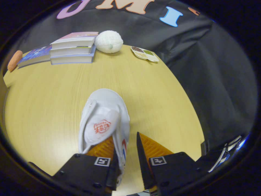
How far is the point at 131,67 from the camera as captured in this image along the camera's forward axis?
35.1 cm

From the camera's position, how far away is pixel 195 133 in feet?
0.877

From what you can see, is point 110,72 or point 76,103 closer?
point 76,103

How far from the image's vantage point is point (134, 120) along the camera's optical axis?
21.0 cm

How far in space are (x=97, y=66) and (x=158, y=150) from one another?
1.035 feet

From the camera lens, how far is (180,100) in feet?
1.116

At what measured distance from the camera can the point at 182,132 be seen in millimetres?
243

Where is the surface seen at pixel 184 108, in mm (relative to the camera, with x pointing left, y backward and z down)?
(-222, -321, 47)

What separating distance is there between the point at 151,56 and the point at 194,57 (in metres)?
0.527

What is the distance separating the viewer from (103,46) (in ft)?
0.987

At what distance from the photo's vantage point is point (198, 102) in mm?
615

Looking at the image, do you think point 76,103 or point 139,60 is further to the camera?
point 139,60

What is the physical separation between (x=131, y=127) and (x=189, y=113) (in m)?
0.281

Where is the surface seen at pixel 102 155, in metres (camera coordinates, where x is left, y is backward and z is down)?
(0.030, -0.073, 0.070)

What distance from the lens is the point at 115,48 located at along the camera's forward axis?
1.061ft

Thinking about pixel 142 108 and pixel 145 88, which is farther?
pixel 145 88

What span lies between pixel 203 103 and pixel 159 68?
0.520m

